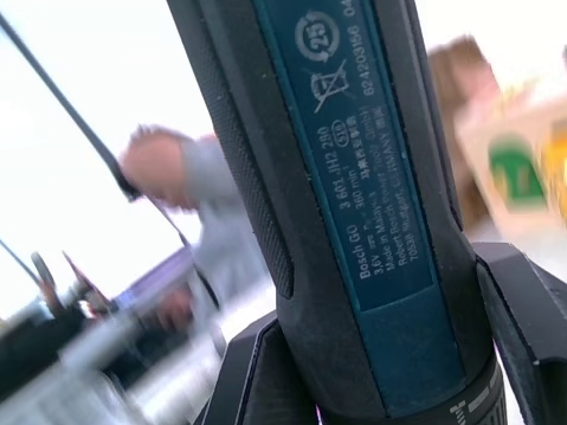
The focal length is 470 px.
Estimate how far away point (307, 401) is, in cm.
8.3
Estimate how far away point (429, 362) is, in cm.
7.4
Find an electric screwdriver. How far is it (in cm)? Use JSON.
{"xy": [313, 75], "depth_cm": 5.8}
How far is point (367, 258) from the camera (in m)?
0.066
